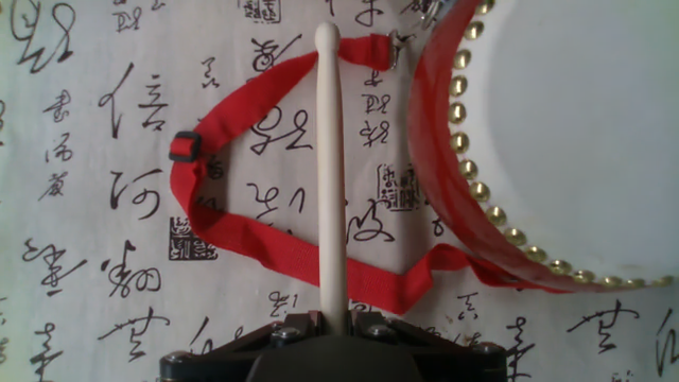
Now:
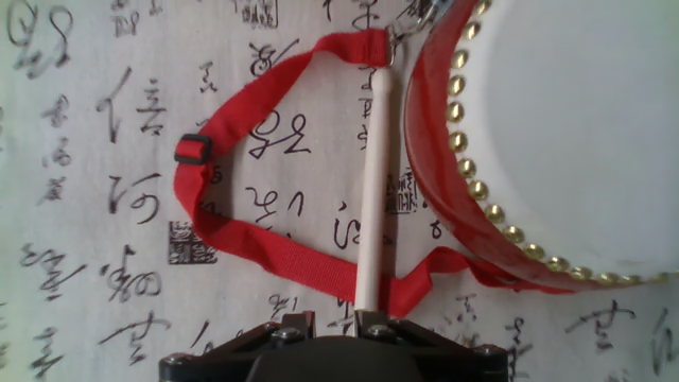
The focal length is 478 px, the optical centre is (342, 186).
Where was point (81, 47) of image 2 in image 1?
[83, 42]
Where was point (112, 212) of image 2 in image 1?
[114, 208]
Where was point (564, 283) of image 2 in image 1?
[567, 285]
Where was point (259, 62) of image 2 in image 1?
[261, 57]
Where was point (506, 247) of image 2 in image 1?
[508, 249]
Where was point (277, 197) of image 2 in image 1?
[278, 194]
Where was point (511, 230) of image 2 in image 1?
[513, 233]
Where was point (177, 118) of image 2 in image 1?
[179, 113]
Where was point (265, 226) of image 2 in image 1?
[267, 222]
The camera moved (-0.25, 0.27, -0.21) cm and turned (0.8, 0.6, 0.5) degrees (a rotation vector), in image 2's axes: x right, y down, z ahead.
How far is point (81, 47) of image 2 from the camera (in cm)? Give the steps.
Same point in image 1: (83, 42)
Lens distortion: small
With the camera's turn undone = (83, 42) rotated by (-0.8, -0.6, -0.5) degrees = (76, 51)
Disparity in x = 76 − 81 = -5 px, too small to triangulate
Depth ≈ 31.8 cm
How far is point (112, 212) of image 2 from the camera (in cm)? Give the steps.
Same point in image 1: (114, 208)
Lens distortion: small
With the camera's turn undone = (114, 208) rotated by (-0.8, -0.6, -0.5) degrees = (108, 217)
Disparity in y = 217 − 212 = 5 px, too small to triangulate
Depth ≈ 31.4 cm
